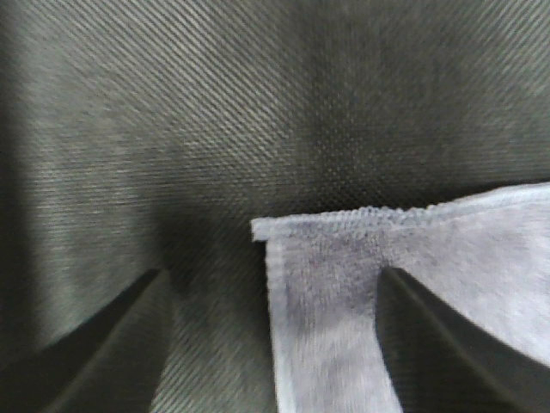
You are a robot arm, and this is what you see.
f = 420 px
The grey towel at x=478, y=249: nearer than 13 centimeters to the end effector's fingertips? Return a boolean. True
